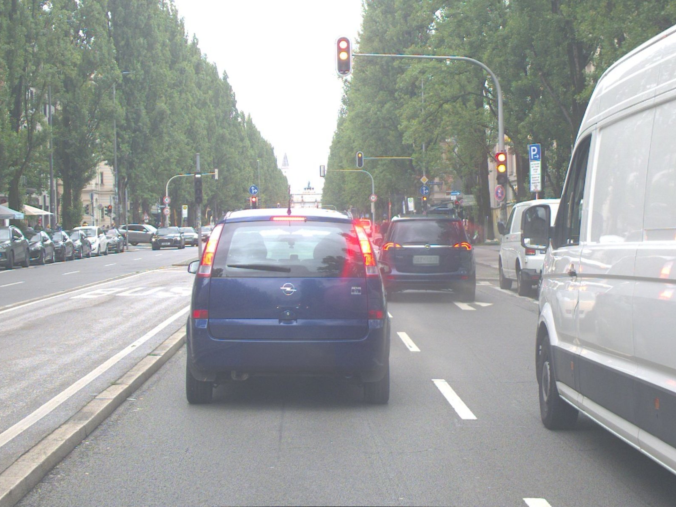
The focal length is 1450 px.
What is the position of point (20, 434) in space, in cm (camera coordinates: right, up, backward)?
(-208, -118, -947)

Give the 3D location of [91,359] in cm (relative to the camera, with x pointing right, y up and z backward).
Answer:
(-248, -106, -1452)

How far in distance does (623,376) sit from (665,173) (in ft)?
4.39

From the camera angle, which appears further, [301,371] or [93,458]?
[301,371]

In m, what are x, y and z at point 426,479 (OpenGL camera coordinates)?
(0.52, -1.31, -8.48)

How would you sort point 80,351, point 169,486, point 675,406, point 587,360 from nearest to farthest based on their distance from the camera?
point 675,406 → point 169,486 → point 587,360 → point 80,351

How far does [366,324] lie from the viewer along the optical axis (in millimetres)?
11438

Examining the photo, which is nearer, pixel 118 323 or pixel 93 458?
pixel 93 458

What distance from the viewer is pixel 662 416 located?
710cm

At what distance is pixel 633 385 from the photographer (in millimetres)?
7733

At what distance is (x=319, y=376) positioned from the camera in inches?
473

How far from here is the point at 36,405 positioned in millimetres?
10886

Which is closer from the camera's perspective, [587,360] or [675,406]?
[675,406]

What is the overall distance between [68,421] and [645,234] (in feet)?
14.6

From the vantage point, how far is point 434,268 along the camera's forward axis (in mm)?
26644

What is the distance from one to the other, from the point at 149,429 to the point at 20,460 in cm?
203

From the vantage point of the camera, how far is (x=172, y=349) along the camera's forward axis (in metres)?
15.8

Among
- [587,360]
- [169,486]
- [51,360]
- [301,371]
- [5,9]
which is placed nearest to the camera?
[169,486]

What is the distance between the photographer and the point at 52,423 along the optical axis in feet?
32.7

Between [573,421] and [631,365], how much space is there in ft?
7.78

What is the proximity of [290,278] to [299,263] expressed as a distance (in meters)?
0.52

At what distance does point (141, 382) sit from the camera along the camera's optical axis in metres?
12.6

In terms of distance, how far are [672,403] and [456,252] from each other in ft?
64.4
